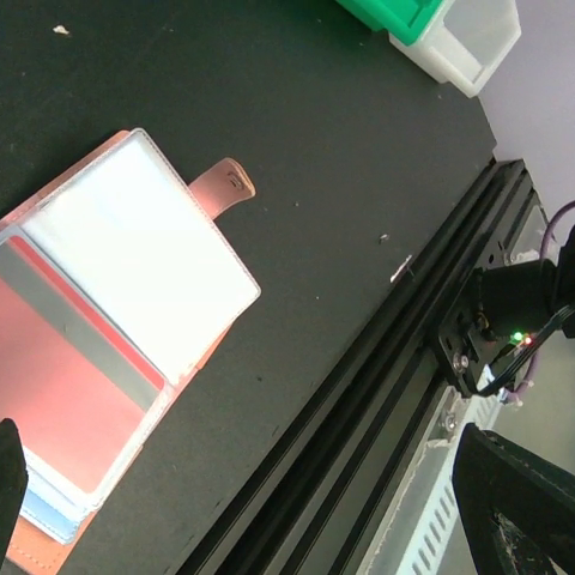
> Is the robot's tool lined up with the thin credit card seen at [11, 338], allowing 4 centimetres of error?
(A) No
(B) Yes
(A) No
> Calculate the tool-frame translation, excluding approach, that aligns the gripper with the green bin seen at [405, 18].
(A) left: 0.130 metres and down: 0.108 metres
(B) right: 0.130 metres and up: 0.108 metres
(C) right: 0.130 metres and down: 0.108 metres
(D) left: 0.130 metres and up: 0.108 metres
(B) right: 0.130 metres and up: 0.108 metres
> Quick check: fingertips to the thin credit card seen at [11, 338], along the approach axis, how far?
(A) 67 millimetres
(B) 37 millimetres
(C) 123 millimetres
(A) 67 millimetres
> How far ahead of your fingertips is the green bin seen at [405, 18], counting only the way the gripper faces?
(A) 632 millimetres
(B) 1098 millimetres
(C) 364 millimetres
(C) 364 millimetres
